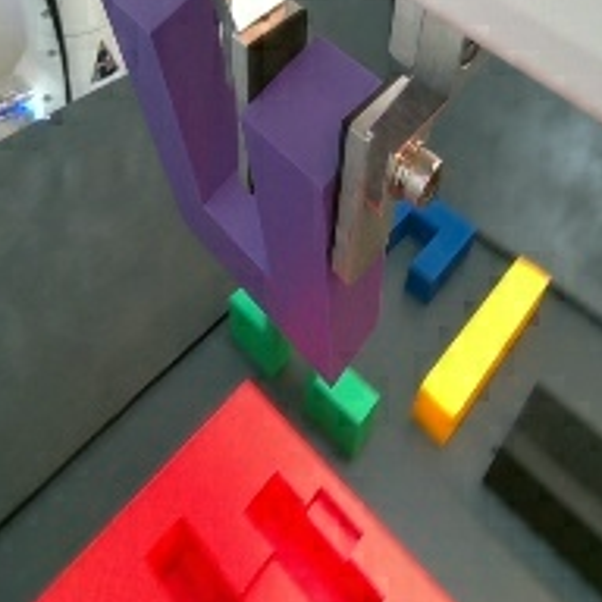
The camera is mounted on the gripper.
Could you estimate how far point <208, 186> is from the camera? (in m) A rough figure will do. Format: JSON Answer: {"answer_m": 0.20}
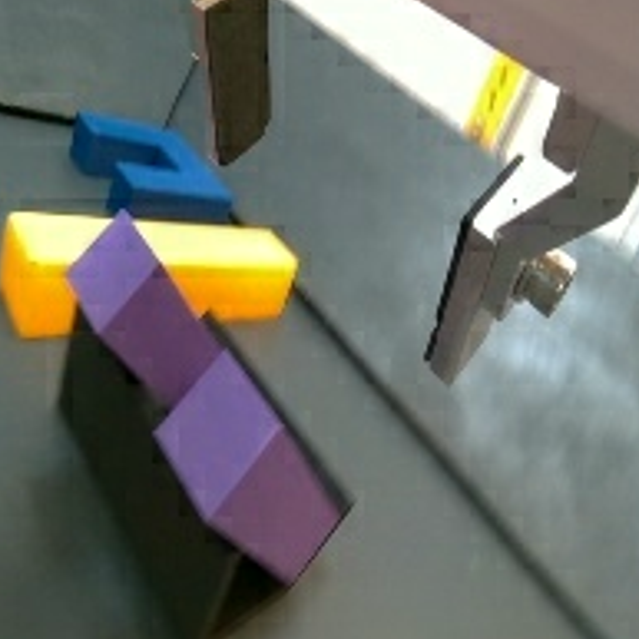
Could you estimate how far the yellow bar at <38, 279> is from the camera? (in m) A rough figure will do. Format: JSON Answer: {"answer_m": 0.26}
